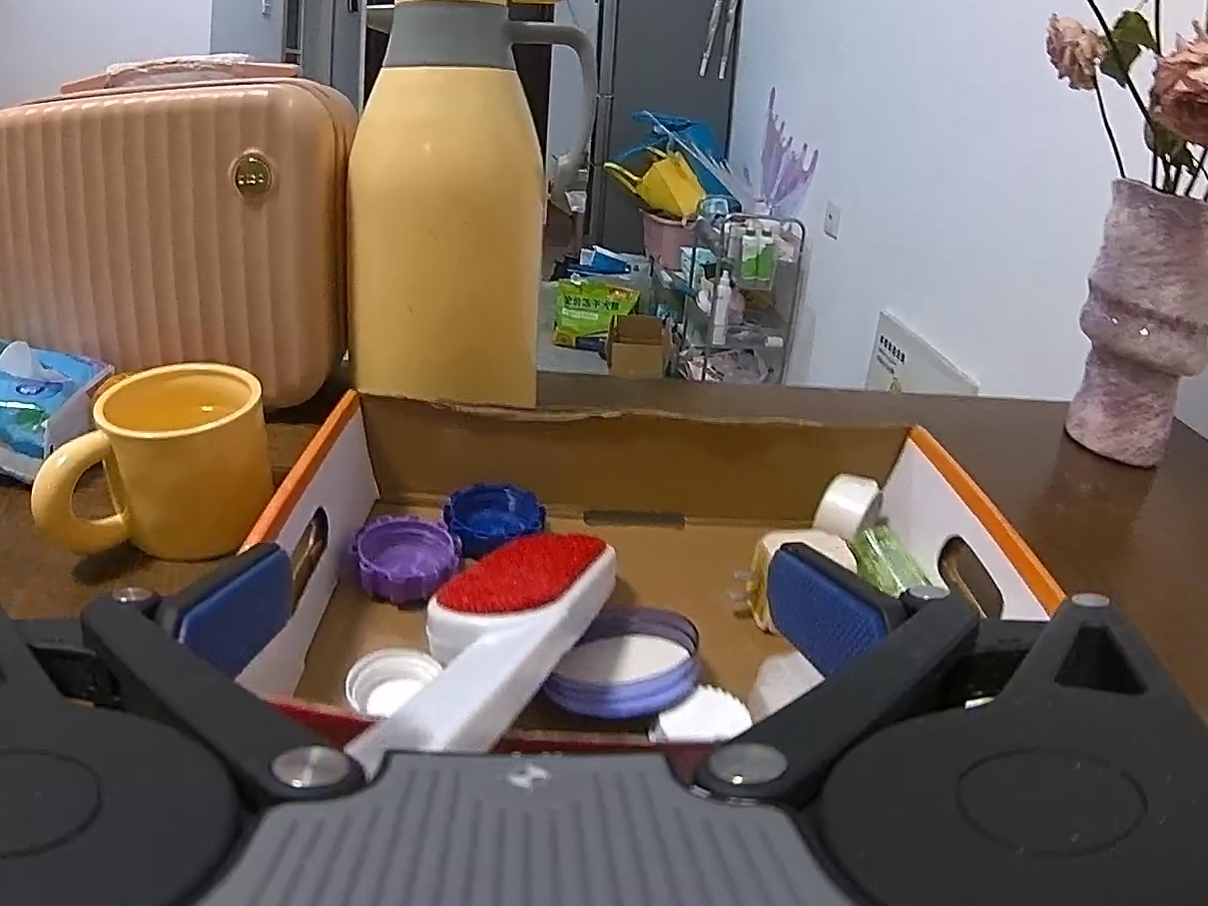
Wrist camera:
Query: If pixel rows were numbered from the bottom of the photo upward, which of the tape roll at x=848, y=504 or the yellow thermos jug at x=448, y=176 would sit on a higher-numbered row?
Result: The yellow thermos jug.
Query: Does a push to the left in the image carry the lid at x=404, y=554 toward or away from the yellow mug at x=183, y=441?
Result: Toward.
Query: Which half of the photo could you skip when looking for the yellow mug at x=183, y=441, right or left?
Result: Right.
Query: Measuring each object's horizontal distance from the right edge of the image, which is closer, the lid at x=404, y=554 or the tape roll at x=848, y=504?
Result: The tape roll.
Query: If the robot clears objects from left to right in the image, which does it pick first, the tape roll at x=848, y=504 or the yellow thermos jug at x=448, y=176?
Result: The yellow thermos jug.
